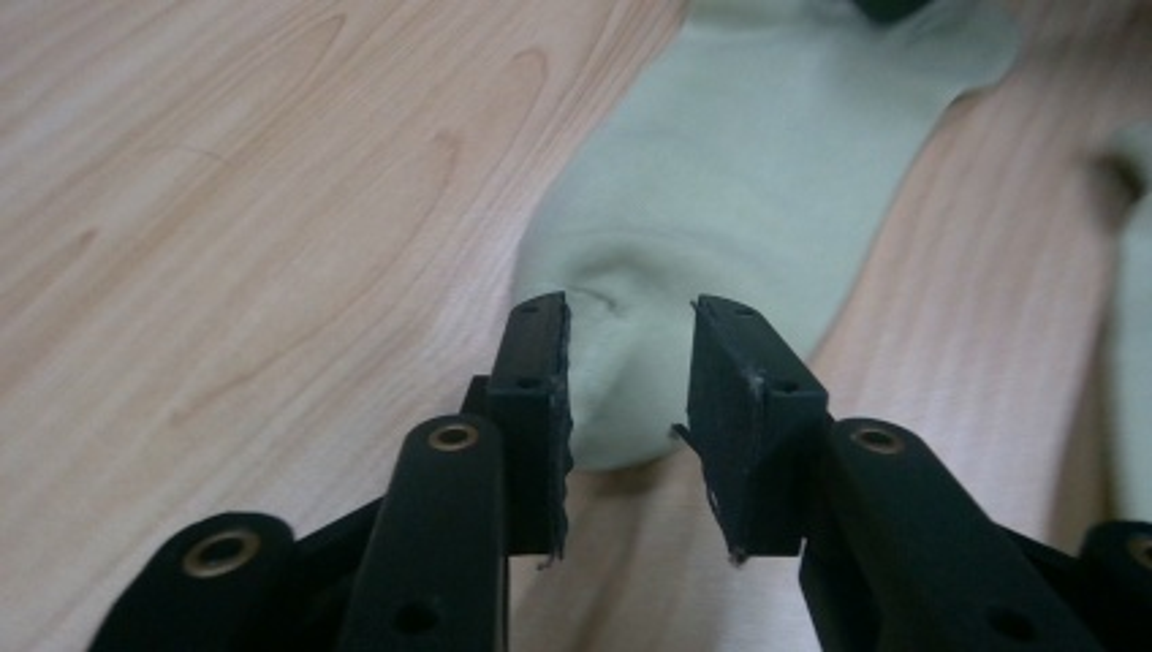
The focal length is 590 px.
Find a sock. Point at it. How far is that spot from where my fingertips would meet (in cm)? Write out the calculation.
Where the fingertips would meet: at (626, 365), depth ≈ 11.4 cm
Sock: at (718, 196), depth ≈ 15.1 cm
Forward = object depth - fingertip depth = 15.1 - 11.4 = 3.7 cm
Right of the fingertips ≈ 2.7 cm
Down from the fingertips ≈ -4.1 cm
Straight-line distance = sqrt(forward^2 + right^2 + down^2) = sqrt(3.7^2 + 2.7^2 + (-4.1)^2) = 6.1 cm
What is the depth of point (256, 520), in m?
0.062
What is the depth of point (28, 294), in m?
0.142
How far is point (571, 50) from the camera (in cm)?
18.2
